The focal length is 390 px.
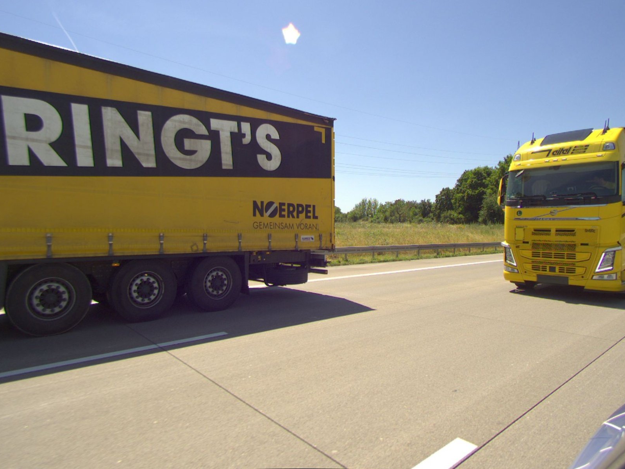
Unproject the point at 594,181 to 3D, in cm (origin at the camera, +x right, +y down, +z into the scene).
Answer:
(735, -134, 1026)

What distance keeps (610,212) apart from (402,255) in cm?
1255

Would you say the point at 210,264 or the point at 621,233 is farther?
the point at 621,233

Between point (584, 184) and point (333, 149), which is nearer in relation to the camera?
point (333, 149)

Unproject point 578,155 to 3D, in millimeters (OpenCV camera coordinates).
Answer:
(5959, -1706, 8786)

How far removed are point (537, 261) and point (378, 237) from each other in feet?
52.4

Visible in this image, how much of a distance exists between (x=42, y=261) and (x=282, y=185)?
4.35 meters

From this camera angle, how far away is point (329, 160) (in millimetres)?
8917

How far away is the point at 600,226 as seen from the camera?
8419 millimetres

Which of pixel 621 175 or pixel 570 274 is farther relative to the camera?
pixel 570 274

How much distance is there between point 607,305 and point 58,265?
10.1 metres

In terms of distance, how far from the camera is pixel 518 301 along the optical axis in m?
8.24

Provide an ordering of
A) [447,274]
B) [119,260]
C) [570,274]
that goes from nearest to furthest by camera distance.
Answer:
[119,260]
[570,274]
[447,274]

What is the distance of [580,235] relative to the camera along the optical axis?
28.6 feet

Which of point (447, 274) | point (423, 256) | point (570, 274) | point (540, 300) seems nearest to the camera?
point (540, 300)

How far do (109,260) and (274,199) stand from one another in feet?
10.6

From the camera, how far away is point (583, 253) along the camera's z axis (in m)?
8.69

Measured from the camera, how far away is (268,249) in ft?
26.4

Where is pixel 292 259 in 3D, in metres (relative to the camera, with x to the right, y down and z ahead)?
(-0.47, 0.55, 8.96)

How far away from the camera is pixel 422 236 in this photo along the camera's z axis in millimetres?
28802

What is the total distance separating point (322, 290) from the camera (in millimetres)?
9463

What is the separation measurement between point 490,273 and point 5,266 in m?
12.9

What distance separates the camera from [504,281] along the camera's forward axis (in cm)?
1128
